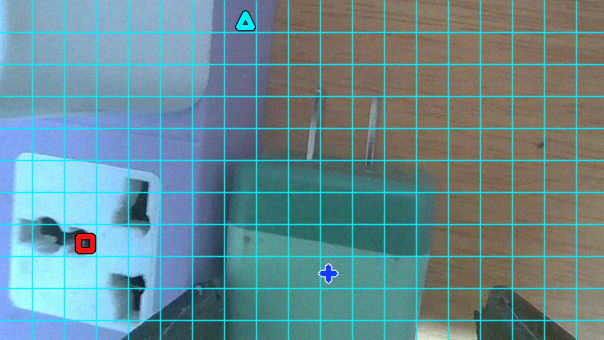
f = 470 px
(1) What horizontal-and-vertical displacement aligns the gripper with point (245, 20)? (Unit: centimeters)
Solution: Left by 2.3 centimetres, then up by 5.3 centimetres.
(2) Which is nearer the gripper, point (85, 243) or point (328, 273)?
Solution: Point (328, 273).
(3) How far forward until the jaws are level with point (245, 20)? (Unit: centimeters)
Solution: 3.0 centimetres.
